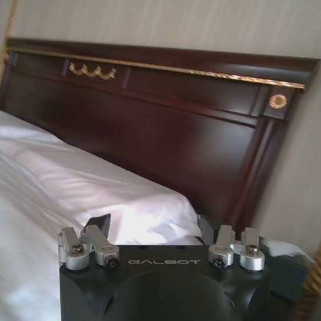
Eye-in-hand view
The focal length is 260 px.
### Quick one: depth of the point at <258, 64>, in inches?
The point at <258, 64> sits about 35.5in away.

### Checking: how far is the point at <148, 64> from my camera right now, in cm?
Around 113.7cm.

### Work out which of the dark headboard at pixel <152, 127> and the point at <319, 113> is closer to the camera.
The point at <319, 113>, by the look of it.

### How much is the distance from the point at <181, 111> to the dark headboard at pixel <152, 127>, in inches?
Somewhere around 5.6in.

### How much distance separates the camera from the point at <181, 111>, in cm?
Looks like 105.7cm.

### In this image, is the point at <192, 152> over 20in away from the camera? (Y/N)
Y.

